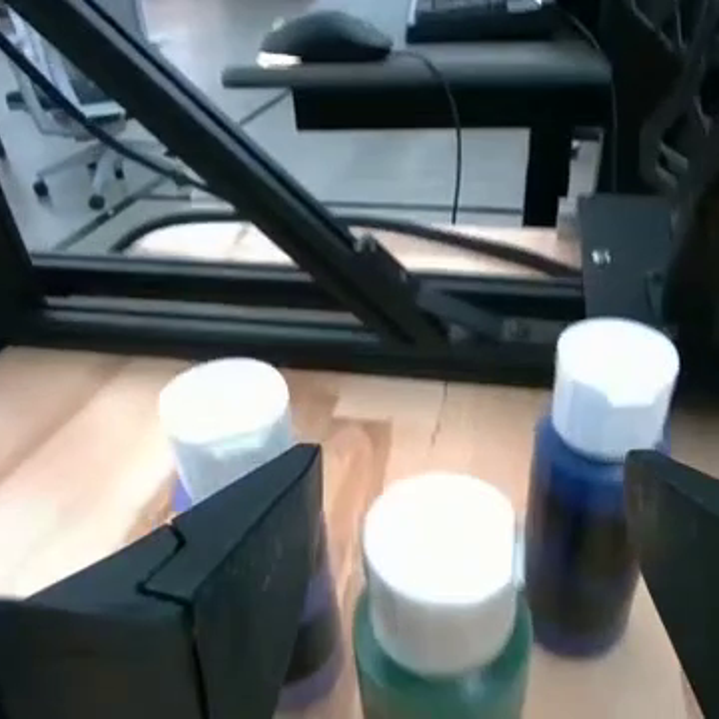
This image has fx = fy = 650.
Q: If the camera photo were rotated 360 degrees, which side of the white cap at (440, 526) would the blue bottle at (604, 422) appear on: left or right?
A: Right
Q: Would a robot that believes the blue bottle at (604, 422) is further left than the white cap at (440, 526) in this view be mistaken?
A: Yes
